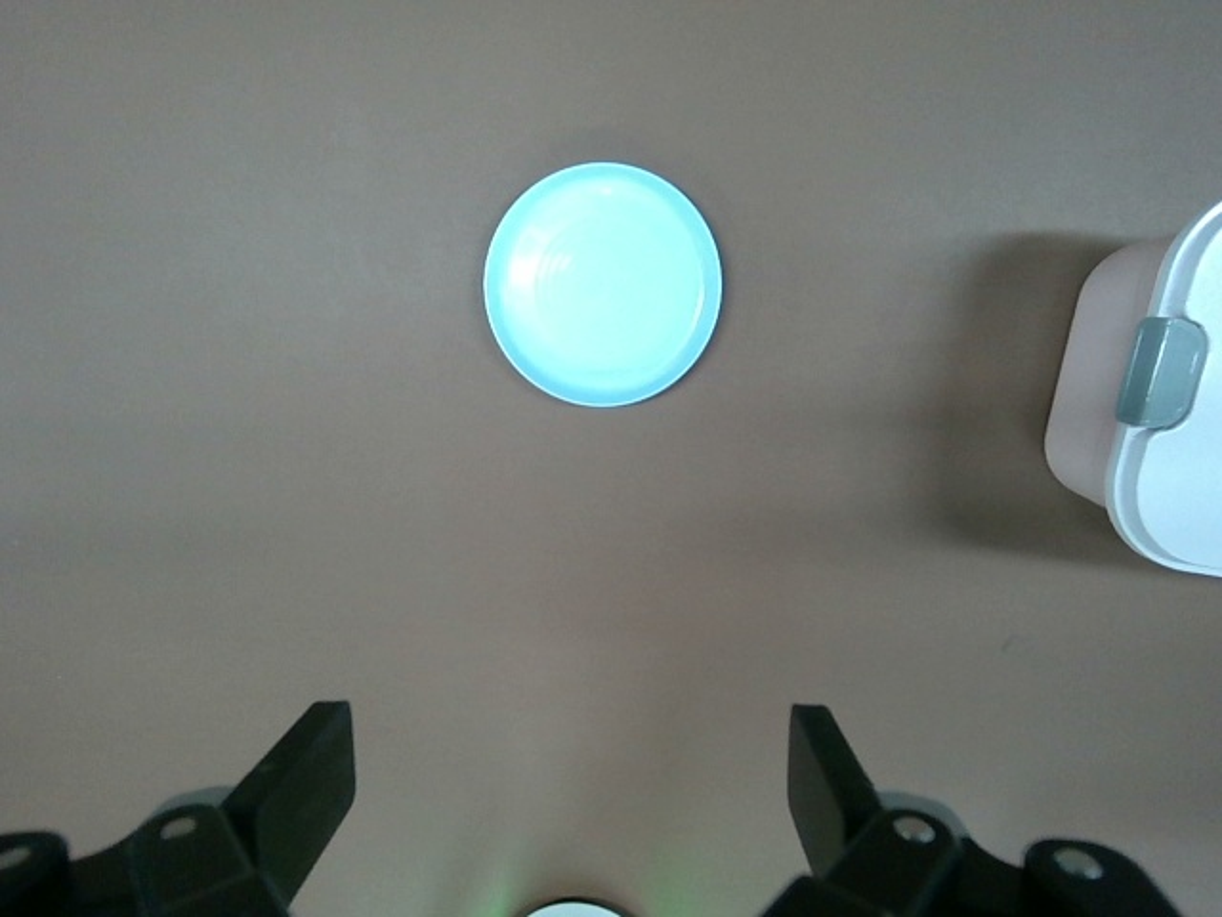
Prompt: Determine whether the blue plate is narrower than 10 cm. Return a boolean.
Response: False

